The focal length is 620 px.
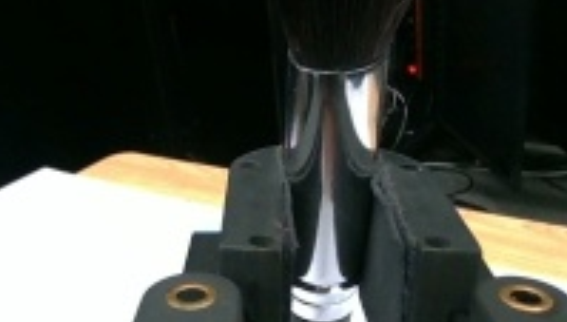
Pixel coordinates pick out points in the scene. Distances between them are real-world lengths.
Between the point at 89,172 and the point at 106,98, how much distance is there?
854 millimetres

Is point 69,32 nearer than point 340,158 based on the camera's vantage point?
No

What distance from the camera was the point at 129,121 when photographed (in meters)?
1.522

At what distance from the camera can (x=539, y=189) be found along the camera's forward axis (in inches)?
71.88

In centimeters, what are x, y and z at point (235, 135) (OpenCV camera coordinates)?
(-12.5, -6.5, 159.4)

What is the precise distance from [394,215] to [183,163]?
0.563 m

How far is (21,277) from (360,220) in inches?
15.88

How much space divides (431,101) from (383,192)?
6.274ft

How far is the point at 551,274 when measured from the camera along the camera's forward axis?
0.388 meters

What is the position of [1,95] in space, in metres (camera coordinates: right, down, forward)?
(-0.560, -0.130, 1.218)

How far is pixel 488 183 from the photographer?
187.6 cm

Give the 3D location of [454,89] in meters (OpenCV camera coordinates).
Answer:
(0.496, -0.206, 1.820)

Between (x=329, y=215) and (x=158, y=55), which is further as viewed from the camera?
(x=158, y=55)

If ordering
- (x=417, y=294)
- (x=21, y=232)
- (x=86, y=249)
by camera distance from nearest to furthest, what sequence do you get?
(x=417, y=294), (x=86, y=249), (x=21, y=232)

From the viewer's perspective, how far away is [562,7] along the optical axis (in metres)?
1.544

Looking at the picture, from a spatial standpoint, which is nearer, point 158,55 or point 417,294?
point 417,294

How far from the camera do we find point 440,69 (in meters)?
1.866

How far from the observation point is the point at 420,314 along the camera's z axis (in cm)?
7.6

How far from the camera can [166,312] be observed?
6.7cm

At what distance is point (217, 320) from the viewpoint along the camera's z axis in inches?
2.59

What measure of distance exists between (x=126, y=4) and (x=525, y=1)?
3.083 ft

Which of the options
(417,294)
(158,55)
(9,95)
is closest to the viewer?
(417,294)

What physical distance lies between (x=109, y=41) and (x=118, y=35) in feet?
0.102
